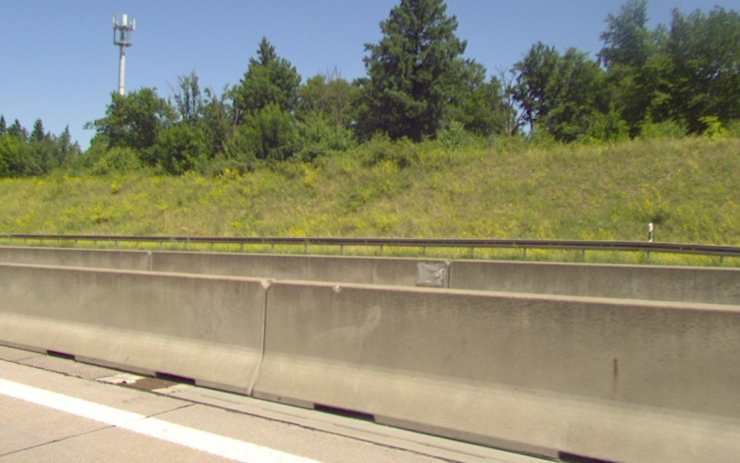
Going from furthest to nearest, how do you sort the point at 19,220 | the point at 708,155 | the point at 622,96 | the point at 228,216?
the point at 622,96 > the point at 19,220 > the point at 228,216 > the point at 708,155

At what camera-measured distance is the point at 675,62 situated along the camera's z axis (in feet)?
229

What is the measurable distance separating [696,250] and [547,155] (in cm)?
1417

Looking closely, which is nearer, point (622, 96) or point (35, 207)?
point (35, 207)

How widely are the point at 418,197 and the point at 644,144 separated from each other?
10.5m

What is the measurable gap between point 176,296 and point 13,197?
2457 inches

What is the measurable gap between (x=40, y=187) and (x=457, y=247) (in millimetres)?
47367

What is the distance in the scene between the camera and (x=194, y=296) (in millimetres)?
6789

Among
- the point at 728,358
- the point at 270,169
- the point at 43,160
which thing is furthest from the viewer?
the point at 43,160

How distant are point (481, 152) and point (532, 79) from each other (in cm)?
4103

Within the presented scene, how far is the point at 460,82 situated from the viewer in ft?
260

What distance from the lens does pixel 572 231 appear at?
29.5m

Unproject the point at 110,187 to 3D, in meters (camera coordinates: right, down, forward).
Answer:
(-21.29, -3.52, 56.31)

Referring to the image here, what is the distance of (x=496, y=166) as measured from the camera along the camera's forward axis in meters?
37.0

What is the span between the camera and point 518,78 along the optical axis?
8135 cm

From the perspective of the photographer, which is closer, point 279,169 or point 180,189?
point 279,169

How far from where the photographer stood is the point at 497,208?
33243 millimetres

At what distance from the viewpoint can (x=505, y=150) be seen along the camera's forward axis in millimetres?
39248

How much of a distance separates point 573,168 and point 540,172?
1.52 metres

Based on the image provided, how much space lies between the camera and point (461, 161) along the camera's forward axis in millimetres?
38413

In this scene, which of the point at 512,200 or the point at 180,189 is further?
the point at 180,189

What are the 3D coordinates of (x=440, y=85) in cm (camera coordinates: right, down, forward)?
(694, -1445, 7333)

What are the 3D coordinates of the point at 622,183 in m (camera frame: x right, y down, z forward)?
(10.72, -2.01, 31.96)
